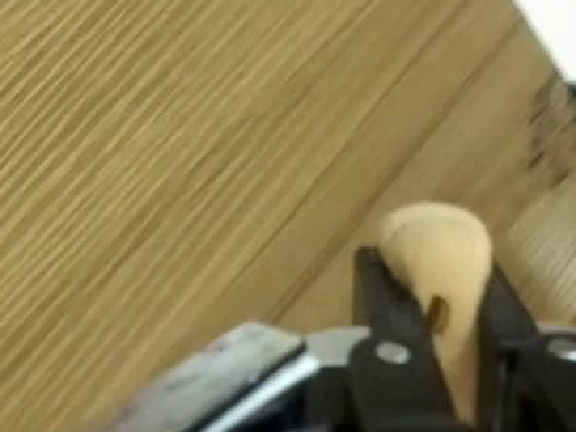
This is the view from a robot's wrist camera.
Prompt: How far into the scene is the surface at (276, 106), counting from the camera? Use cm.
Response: approximately 31.7 cm

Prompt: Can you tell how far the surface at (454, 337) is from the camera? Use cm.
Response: approximately 14.9 cm

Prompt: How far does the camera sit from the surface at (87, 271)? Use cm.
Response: approximately 28.8 cm

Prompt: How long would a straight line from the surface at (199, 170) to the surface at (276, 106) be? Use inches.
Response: approximately 1.4 in

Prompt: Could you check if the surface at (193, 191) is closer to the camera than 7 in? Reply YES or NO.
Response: NO

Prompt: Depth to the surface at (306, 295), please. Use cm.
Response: approximately 32.7 cm

